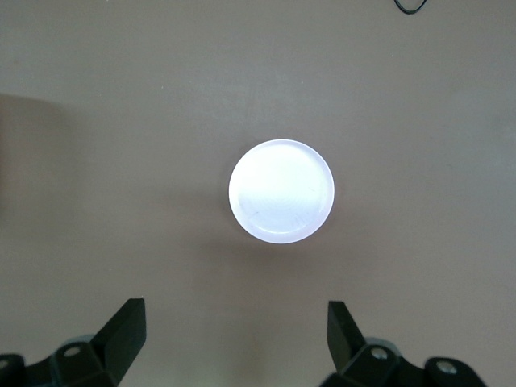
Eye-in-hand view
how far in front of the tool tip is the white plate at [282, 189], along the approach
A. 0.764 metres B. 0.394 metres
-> B
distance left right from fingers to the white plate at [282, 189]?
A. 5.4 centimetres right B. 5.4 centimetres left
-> A
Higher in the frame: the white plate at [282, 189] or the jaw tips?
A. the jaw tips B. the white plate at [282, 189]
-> B
